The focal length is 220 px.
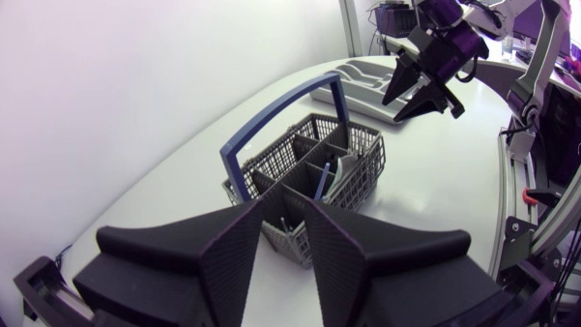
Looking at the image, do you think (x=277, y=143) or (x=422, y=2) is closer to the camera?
(x=422, y=2)

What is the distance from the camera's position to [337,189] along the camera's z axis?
266 millimetres

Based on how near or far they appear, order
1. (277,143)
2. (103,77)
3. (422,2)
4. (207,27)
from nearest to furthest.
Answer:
1. (422,2)
2. (277,143)
3. (103,77)
4. (207,27)

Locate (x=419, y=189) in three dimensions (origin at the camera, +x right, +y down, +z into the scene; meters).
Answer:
(0.239, 0.051, 0.357)

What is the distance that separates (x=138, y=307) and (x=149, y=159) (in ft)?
2.479

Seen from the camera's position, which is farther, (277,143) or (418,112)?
(277,143)

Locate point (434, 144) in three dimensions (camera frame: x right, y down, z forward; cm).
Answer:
(33.0, -3.7, 42.3)

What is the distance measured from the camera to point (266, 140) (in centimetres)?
59.6

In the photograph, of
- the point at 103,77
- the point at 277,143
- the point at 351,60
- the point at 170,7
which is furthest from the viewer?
the point at 351,60

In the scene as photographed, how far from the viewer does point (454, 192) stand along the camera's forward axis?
0.324 metres

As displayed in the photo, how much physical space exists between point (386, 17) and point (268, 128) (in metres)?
1.192

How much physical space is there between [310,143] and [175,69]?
0.554m

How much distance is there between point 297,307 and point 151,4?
2.792 ft

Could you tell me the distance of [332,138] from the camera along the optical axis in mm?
353

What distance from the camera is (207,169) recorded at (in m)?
0.559

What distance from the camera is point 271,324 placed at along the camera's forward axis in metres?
0.252

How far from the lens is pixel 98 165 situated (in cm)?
49.4

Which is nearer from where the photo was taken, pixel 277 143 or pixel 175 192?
pixel 277 143

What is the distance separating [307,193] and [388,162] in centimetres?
19.8

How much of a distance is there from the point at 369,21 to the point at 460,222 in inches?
65.65

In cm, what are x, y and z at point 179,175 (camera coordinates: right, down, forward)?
(-31.9, 3.9, 57.5)

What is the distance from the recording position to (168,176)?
58.4 cm

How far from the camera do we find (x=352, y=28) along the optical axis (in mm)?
895
